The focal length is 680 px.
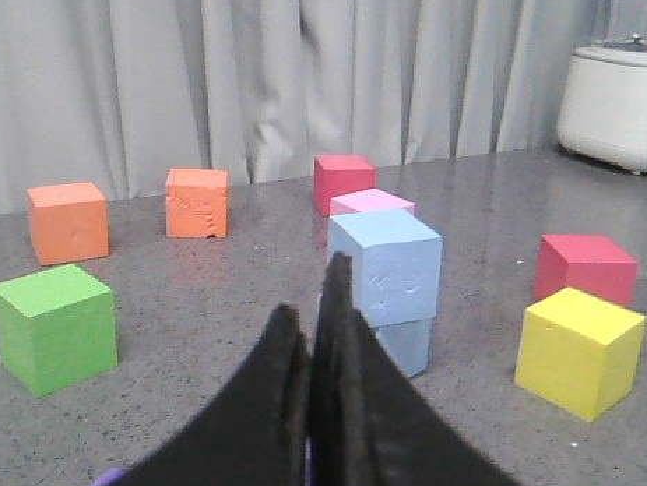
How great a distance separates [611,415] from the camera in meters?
0.484

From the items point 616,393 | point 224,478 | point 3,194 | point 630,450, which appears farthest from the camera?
point 3,194

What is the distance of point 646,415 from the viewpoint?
0.486m

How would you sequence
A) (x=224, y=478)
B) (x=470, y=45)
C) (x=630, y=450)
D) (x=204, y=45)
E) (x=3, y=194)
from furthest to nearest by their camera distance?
(x=470, y=45) → (x=204, y=45) → (x=3, y=194) → (x=630, y=450) → (x=224, y=478)

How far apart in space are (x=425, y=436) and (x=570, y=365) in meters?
0.430

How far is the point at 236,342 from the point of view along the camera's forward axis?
1.793 feet

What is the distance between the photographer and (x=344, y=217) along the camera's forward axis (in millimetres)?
482

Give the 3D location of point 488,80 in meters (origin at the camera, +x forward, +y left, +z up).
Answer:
(1.067, -0.260, 0.256)

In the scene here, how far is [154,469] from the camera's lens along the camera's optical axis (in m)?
0.069

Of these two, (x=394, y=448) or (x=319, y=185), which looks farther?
(x=319, y=185)

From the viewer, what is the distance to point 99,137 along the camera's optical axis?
803 millimetres

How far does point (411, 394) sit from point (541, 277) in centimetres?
57.0

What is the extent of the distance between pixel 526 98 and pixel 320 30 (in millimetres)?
412

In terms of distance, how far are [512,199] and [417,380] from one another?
0.471 meters

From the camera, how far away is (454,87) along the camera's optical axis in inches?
41.54

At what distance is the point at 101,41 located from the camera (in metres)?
0.767

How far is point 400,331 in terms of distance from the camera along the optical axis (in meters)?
0.478

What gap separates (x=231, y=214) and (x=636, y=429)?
48.9 cm

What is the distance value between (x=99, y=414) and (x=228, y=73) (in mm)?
496

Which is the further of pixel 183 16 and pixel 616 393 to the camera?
pixel 183 16

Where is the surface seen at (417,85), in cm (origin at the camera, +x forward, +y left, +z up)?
(100.6, -13.9, 23.3)

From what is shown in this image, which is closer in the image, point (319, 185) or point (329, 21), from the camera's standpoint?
point (319, 185)

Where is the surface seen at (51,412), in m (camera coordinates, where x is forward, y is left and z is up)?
(0.458, 0.178, -0.110)
